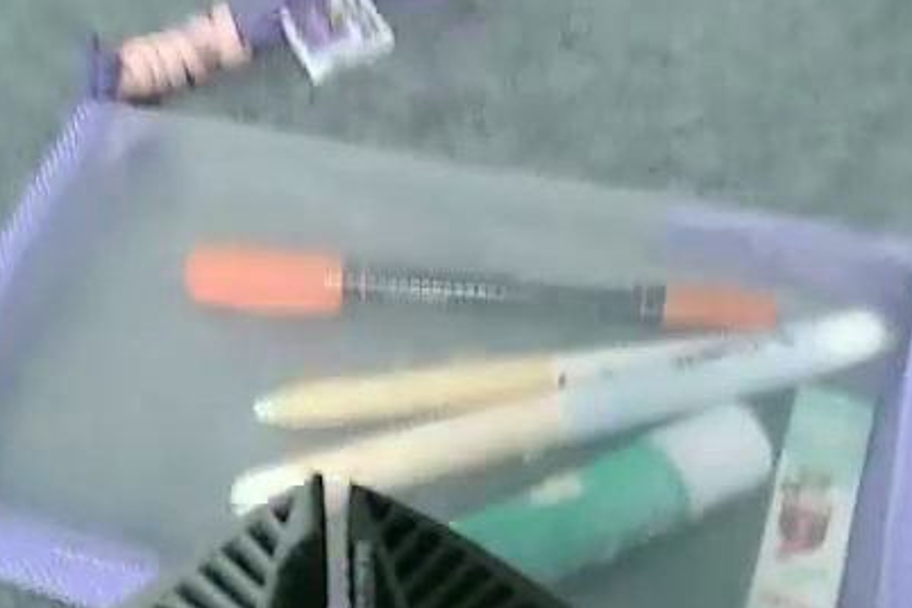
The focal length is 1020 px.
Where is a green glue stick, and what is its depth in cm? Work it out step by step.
Location: (652, 486)
Edges: (600, 457), (639, 544)
Size in pixels = √((639 − 600)² + (544 − 457)²) = 95 px
Physical size ≈ 1.9 cm
Distance from the camera = focal length × physical size / size in pixels = 1020 × 1.9 / 95 = 20.4 cm
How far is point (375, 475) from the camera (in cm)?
22.0
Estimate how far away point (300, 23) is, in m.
0.317
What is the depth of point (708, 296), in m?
0.253
